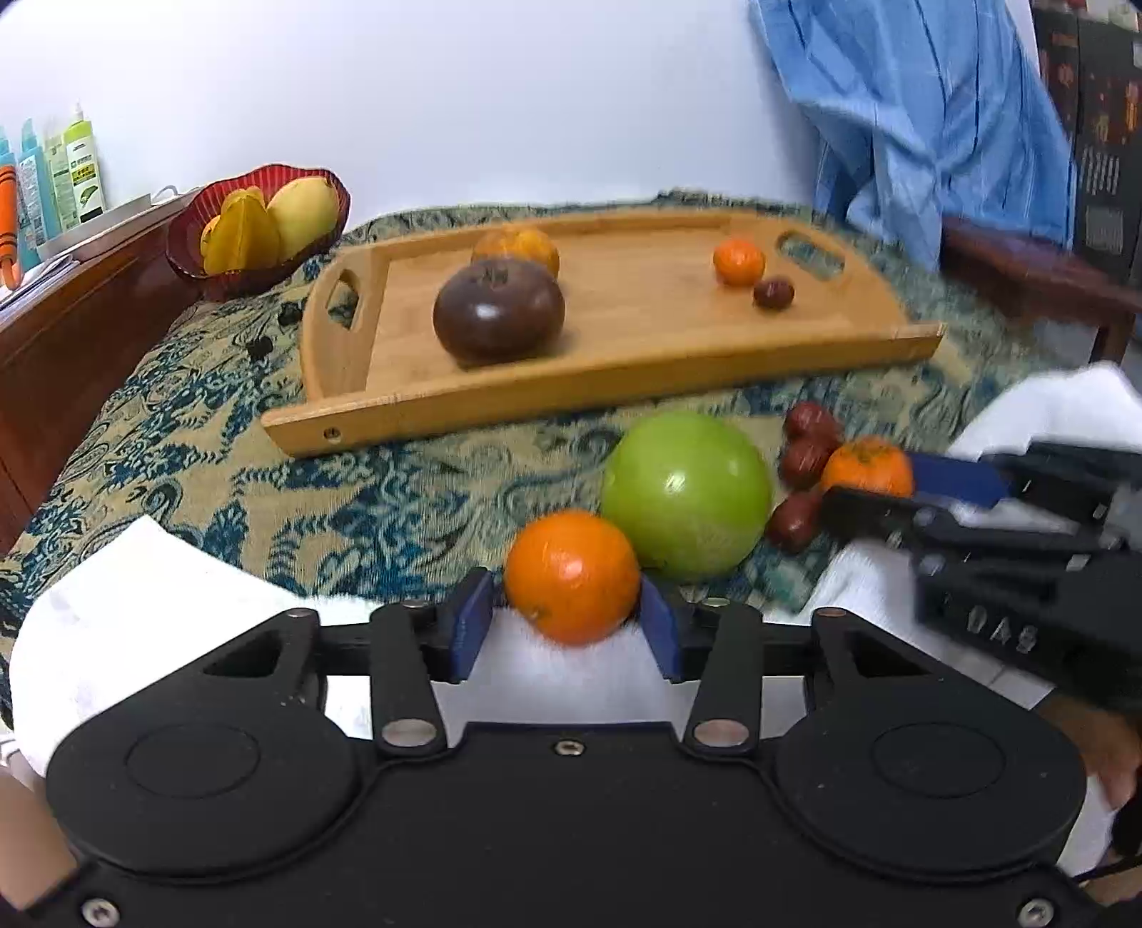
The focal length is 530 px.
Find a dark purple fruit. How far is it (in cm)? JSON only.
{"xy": [501, 308], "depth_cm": 23.6}
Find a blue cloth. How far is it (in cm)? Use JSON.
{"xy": [929, 108], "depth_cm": 57.2}
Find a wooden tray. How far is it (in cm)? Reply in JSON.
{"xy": [652, 323], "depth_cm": 30.0}
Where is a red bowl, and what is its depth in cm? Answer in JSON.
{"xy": [184, 233], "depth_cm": 44.1}
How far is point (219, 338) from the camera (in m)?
0.360
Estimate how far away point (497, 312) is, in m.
0.235
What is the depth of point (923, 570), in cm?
11.4
